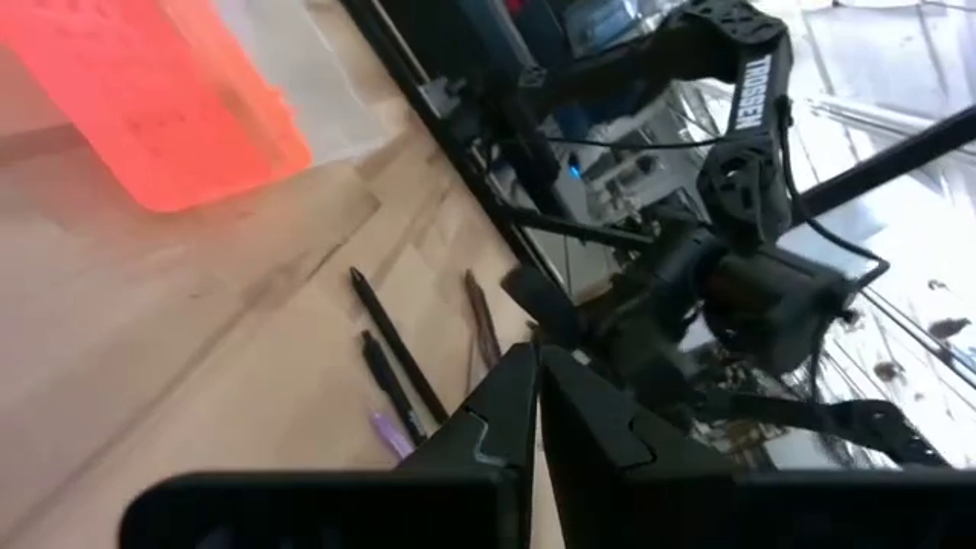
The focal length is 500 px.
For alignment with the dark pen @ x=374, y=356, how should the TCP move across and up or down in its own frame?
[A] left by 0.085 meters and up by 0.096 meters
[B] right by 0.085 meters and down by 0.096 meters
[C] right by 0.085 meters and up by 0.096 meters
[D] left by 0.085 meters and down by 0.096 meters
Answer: [D]
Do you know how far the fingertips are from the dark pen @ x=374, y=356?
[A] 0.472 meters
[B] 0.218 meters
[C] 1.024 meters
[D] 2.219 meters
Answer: [B]
